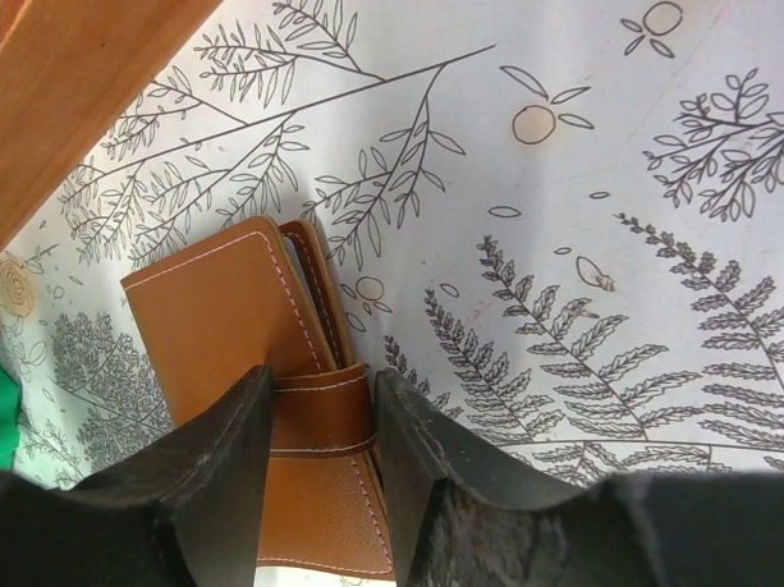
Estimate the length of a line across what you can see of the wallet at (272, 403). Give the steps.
Actual size ≈ 10.4 cm
Opposite edges: (210, 236), (335, 572)
Size in pixels = √((335 − 210)² + (572 − 236)²) = 358 px
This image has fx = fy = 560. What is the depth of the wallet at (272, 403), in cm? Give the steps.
Depth = focal length × actual size / size in pixels = 560 × 10.4 / 358 = 16.3 cm
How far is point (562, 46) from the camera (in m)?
0.109
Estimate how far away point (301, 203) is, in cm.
15.1
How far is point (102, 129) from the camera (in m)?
0.182
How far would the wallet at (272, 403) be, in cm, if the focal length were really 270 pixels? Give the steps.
Depth = focal length × actual size / size in pixels = 270 × 10.4 / 358 = 7.8 cm
